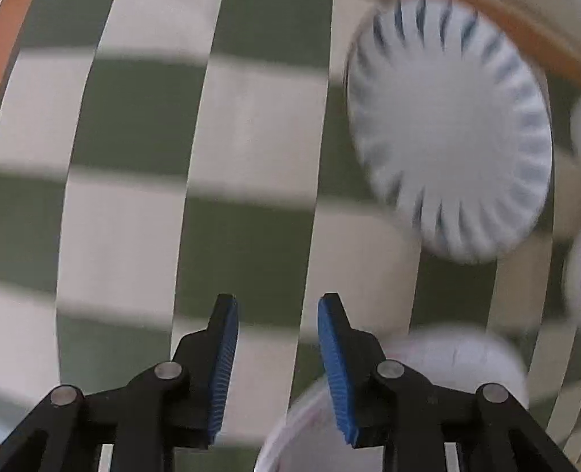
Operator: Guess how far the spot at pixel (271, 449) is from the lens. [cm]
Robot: 17.1 centimetres
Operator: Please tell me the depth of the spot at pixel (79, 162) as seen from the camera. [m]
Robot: 0.184 metres
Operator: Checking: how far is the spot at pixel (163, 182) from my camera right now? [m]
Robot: 0.196 metres
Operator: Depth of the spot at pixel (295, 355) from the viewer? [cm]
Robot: 21.5 centimetres
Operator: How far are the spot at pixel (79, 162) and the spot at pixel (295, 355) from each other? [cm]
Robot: 18.0 centimetres
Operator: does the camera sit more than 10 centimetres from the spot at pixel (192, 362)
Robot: No
